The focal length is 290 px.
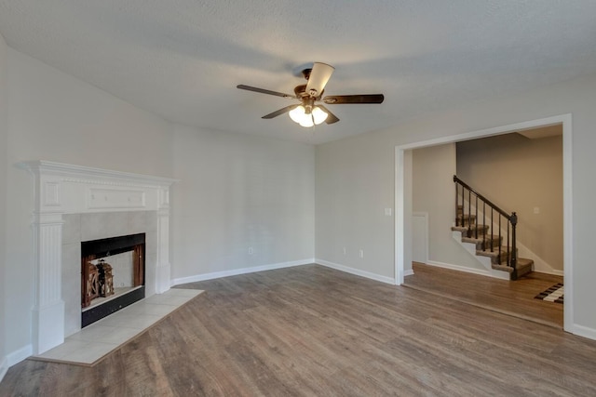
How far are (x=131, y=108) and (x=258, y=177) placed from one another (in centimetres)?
233

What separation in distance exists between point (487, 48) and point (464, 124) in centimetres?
149

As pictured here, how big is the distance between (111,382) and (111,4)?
2571 millimetres

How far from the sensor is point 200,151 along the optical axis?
471 centimetres

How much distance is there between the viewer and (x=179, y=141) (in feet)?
14.8

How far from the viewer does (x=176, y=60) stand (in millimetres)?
2498

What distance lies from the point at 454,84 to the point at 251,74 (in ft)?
6.81

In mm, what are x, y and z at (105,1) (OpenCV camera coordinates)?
(-1173, -1204, 1751)

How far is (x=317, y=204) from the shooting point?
20.0 feet

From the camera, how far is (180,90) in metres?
3.16

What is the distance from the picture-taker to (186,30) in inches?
80.6

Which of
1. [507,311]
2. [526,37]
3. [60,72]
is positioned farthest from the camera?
[507,311]

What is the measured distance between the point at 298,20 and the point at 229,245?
3.90m

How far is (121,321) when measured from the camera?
3109mm

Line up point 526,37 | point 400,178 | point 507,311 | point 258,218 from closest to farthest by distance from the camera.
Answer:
point 526,37
point 507,311
point 400,178
point 258,218

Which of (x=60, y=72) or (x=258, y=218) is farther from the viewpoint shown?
(x=258, y=218)

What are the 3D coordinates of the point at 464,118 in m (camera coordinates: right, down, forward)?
(2.10, -1.01, 3.63)

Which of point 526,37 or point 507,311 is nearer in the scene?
point 526,37

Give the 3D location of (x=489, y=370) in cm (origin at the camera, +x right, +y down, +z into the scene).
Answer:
(149, 134, 223)

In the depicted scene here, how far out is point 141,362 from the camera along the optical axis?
236 centimetres

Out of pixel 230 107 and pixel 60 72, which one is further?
pixel 230 107

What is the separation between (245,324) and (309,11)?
2.92 metres

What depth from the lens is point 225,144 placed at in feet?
16.3
